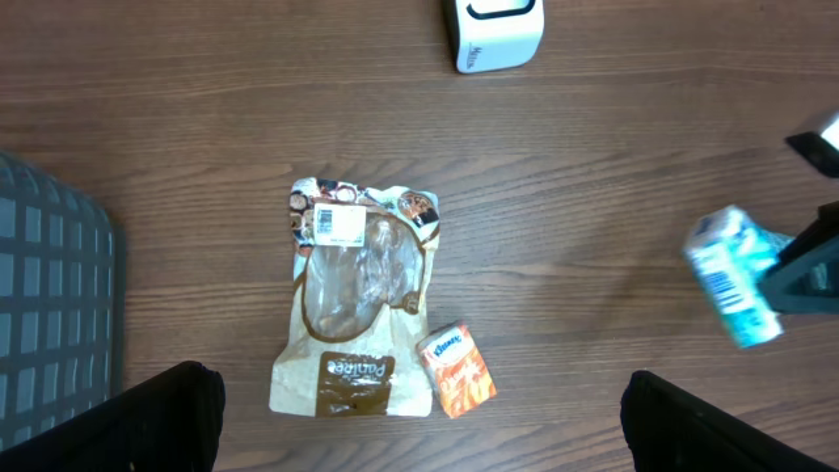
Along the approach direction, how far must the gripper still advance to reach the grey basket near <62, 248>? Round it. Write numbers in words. twenty-one centimetres
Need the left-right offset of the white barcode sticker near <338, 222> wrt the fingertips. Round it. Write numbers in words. left: eight centimetres
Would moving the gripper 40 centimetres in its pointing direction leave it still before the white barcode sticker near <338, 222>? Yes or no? no
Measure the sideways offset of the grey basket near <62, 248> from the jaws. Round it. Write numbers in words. left: twenty-seven centimetres
